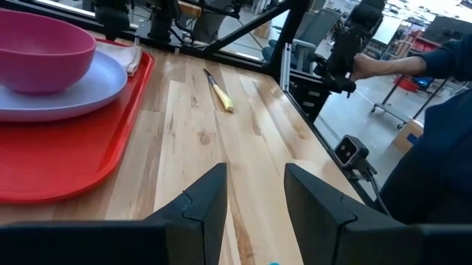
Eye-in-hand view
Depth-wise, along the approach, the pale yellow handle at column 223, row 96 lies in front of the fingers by 16.3 in.
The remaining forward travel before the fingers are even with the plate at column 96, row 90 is 10.7 in.
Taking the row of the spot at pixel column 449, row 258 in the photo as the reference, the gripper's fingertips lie above it.
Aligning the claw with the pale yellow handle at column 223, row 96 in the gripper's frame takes 1.6 in left and 1.7 in down.
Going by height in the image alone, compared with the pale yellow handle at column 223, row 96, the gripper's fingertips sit lower.
